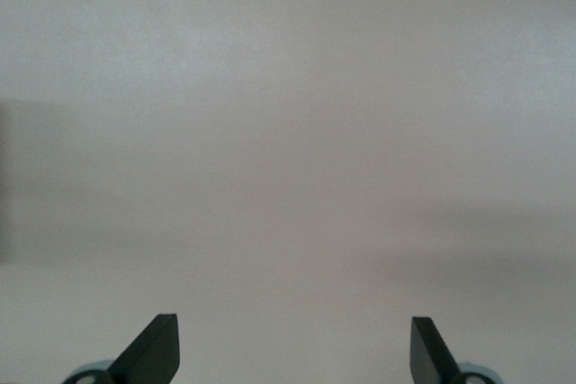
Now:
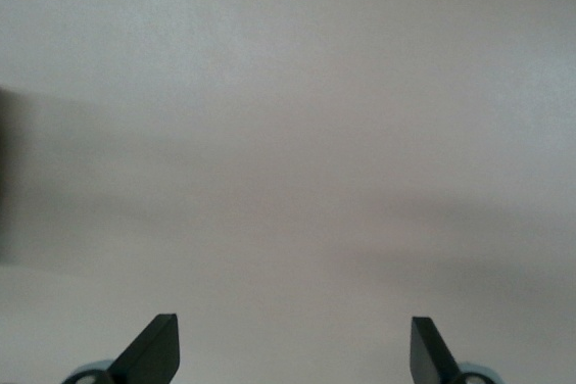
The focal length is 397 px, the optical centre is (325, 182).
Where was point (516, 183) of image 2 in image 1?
[459, 139]
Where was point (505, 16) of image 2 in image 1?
out of view
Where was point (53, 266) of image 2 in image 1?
[38, 259]
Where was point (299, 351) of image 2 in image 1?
[276, 319]
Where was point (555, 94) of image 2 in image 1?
[485, 52]
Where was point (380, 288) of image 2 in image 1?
[345, 251]
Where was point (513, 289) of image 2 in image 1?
[469, 240]
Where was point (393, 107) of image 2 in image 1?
[337, 79]
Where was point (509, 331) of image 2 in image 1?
[470, 280]
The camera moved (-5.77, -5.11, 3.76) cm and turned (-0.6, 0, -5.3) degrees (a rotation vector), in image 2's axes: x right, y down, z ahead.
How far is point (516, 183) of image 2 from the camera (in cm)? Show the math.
Same point in image 1: (459, 139)
Lens distortion: small
With the camera's turn undone = (459, 139) rotated by (0.6, 0, 5.3) degrees = (463, 147)
Disparity in x = 463 - 516 = -53 px
Pixels from centre = 463 - 325 = 138 px
Depth = (focal length · move right - pixels from centre · move ahead) / disparity = (397 · (-5.77) - 138 · 3.76) / (-53) = (-2290.69 - 518.88) / (-53) = -2809.57 / (-53) = 53.0 cm
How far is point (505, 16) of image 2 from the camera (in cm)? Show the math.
Same point in image 1: out of view, so can't triangulate
Estimated depth ≈ 48.6 cm
